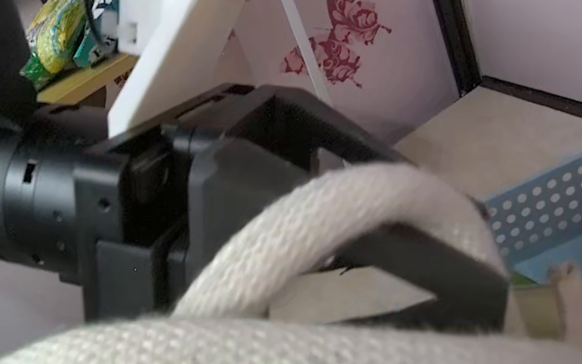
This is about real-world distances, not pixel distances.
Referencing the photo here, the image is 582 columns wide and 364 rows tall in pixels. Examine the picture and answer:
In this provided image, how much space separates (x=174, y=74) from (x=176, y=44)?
0.012 meters

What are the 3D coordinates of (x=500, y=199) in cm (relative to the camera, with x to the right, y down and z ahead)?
(19.5, 1.3, 49.1)

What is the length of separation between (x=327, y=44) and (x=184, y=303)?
2.287 feet

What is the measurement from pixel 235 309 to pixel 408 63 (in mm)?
773

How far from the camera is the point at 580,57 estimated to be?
65.6cm

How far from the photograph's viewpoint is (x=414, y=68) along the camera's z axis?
2.697 feet

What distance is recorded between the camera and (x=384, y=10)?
77.0 centimetres

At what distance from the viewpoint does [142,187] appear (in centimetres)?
12.5

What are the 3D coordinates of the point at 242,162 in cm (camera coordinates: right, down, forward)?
(-1.2, -0.5, 12.2)

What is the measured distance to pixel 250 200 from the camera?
0.396 ft

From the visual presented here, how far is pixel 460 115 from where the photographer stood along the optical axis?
76.3 cm

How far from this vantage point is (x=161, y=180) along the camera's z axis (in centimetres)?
13.3

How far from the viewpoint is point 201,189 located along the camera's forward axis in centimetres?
11.9

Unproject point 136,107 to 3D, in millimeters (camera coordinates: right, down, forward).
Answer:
(-43, -19, 136)

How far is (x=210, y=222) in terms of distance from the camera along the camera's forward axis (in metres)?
0.122
